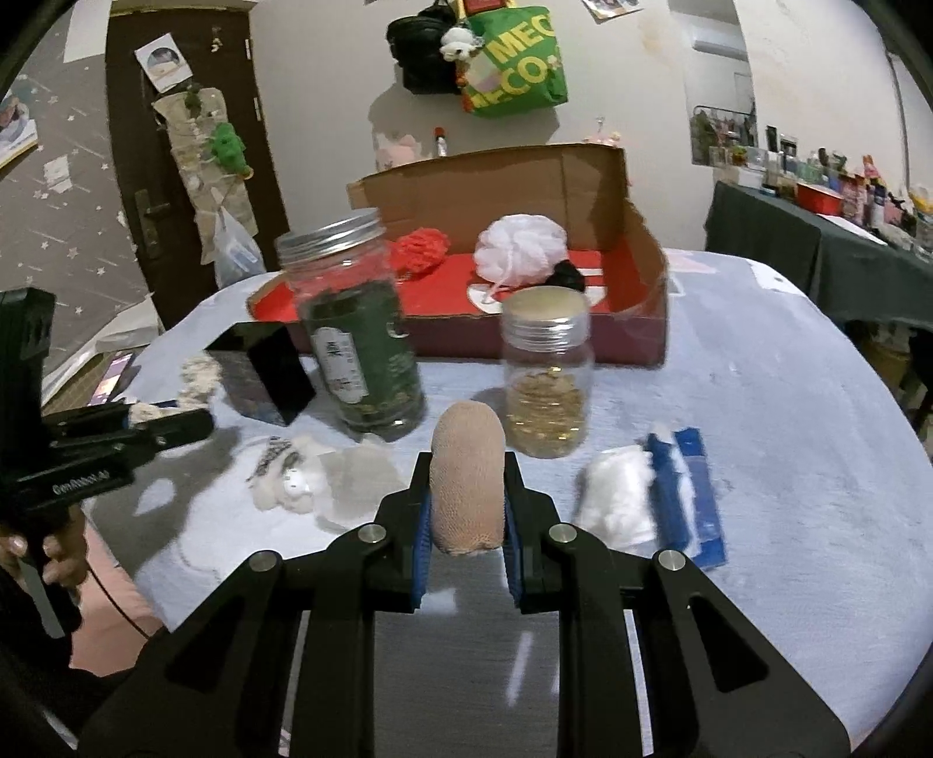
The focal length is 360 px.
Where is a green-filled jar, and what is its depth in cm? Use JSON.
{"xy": [365, 333], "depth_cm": 17.3}
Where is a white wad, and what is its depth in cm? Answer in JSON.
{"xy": [618, 496], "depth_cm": 12.9}
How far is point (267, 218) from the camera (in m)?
1.375
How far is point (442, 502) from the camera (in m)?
0.090
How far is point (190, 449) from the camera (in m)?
0.227
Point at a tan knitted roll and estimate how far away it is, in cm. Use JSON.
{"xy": [468, 484], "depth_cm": 9.1}
